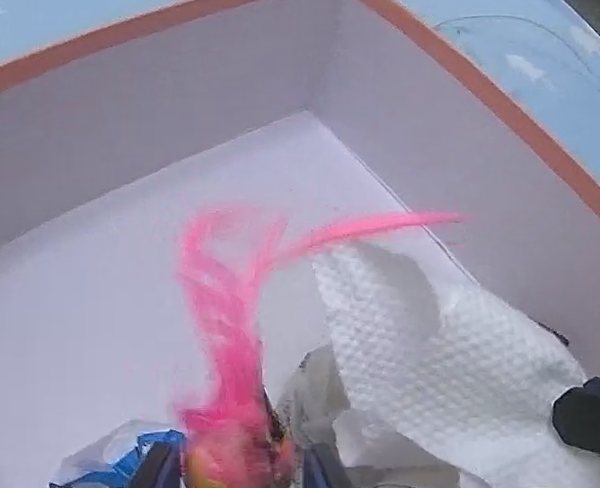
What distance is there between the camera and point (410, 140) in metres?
0.379

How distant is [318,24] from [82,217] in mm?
171

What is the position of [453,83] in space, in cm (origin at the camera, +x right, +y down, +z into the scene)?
(7.9, -8.3, 33.5)

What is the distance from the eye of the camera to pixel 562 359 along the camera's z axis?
0.666 feet

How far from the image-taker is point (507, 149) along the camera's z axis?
0.326m

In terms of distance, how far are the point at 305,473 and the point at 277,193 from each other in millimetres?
274

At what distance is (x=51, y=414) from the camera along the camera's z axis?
0.291 meters

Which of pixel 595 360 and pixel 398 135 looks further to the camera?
pixel 398 135

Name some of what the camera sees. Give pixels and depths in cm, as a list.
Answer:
- open orange-rimmed box (83, 45): 27.9 cm

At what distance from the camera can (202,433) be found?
0.136 m

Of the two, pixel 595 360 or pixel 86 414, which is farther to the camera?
pixel 595 360

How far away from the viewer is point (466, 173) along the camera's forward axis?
355 millimetres

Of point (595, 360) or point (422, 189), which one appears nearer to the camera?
point (595, 360)

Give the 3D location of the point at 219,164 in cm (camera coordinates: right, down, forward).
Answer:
(-4.7, -4.7, 39.5)

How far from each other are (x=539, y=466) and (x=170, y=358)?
0.188 m

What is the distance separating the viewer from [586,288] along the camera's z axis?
31.8 centimetres

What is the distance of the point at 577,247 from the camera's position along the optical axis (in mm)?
313

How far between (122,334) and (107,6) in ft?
0.855
